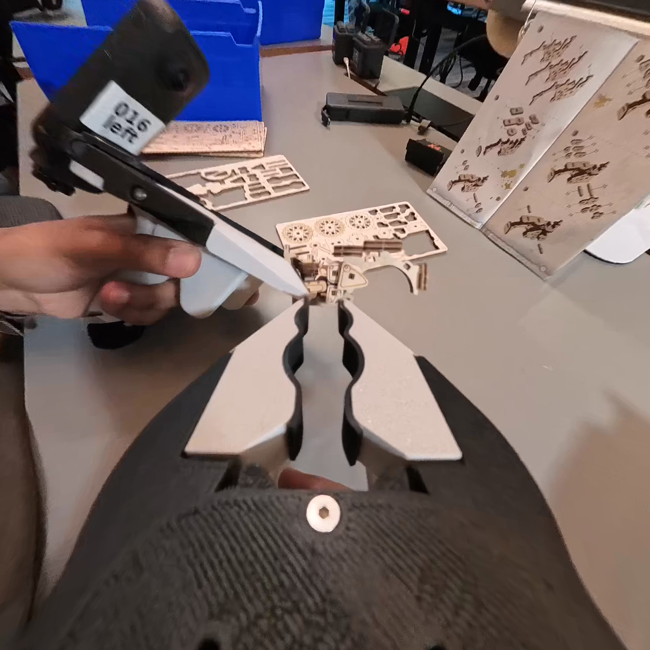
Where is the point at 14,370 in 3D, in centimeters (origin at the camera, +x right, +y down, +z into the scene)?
(-23.2, 3.4, 20.3)

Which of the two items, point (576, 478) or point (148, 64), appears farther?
point (576, 478)

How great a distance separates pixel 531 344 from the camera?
0.765 feet

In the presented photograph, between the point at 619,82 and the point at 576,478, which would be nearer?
the point at 576,478

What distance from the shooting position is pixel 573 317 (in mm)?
252

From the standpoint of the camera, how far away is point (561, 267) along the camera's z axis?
0.871ft

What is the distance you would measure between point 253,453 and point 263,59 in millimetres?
848

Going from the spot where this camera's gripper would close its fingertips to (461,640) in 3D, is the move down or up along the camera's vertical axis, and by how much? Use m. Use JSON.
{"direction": "down", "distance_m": 0.057}

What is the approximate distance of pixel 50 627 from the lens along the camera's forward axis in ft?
0.13

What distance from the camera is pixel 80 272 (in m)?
0.16

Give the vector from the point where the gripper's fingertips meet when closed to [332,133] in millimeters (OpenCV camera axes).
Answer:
(13, -291, 282)

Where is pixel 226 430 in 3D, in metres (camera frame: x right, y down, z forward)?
(-0.025, 0.027, 0.068)

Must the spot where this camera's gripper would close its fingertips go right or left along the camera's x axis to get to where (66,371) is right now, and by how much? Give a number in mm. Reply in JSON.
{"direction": "left", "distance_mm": 189}

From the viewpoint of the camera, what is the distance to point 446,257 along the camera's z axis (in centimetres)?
28.8

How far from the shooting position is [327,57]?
25.73 inches

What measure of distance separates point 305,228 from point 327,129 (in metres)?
0.25

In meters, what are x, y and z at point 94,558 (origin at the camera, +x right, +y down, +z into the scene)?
(-0.040, 0.040, 0.047)

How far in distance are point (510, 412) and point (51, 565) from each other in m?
0.29

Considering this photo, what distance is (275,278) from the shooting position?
6.06 inches

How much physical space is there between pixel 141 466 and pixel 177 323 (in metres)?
0.19

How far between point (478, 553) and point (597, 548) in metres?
0.20

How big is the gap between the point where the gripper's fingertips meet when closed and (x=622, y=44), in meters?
0.32

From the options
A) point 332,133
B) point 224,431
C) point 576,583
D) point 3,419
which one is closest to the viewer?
point 576,583

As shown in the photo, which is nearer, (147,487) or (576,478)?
(147,487)

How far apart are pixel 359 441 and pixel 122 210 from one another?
0.37 metres

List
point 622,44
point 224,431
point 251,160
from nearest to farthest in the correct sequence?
point 224,431 < point 622,44 < point 251,160

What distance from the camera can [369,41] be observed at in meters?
0.54
